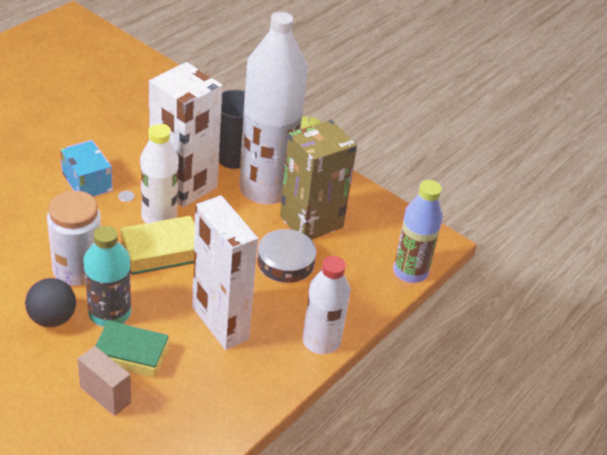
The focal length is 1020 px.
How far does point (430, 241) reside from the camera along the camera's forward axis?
4.760 feet

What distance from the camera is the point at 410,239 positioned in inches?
57.22

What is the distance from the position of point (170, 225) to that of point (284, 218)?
181 millimetres

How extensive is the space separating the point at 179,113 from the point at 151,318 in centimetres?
29.6

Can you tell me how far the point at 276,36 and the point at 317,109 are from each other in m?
1.538

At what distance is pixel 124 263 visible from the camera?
1332mm

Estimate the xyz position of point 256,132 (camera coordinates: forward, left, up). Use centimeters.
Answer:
(151.3, 7.0, 14.1)

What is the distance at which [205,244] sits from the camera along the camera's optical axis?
4.315 ft

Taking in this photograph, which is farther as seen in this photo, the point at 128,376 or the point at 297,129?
the point at 297,129

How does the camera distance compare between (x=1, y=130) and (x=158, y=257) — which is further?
(x=1, y=130)

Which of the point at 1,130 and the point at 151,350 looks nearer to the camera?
the point at 151,350

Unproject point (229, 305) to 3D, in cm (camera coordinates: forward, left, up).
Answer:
(132.1, 9.5, -10.1)

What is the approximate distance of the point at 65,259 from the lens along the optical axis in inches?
55.06

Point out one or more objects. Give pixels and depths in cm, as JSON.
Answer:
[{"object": "sponge", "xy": [134, 347], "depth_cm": 133.5}, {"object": "bottle", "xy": [326, 307], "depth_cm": 132.7}]

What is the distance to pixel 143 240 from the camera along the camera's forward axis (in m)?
1.472

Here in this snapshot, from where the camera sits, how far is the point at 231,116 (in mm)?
1573

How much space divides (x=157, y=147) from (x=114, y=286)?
226 mm

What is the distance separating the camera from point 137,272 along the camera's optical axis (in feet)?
4.801
